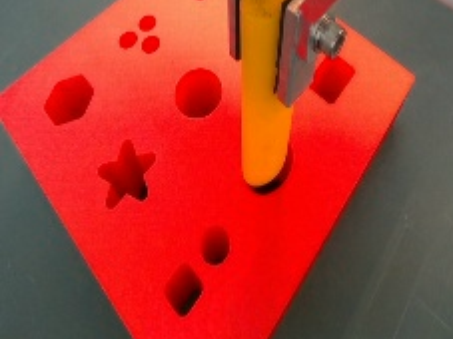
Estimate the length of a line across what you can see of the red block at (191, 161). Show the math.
True size ≈ 23.1 cm
Endpoints: (41, 64), (320, 245)
Size in the image = √((320 - 41)² + (245 - 64)²) = 333 px
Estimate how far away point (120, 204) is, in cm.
19.4
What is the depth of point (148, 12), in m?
0.268
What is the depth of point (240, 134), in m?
0.217
